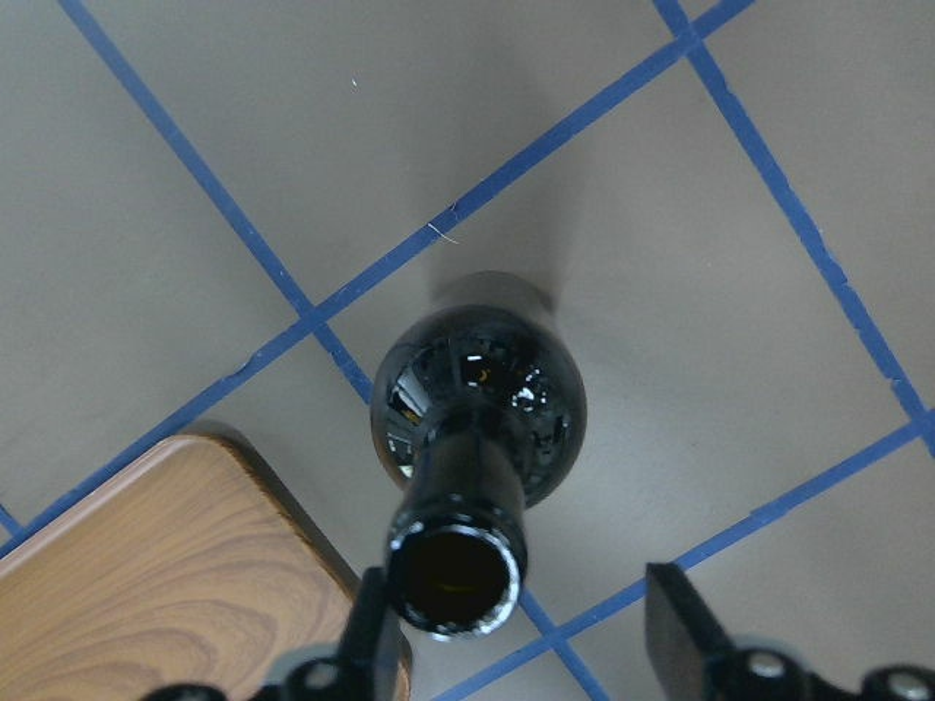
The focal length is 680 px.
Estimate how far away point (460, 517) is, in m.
0.133
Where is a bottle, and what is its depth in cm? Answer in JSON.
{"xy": [478, 415], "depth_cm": 19.0}
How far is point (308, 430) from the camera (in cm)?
39.4
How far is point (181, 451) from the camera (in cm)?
40.2
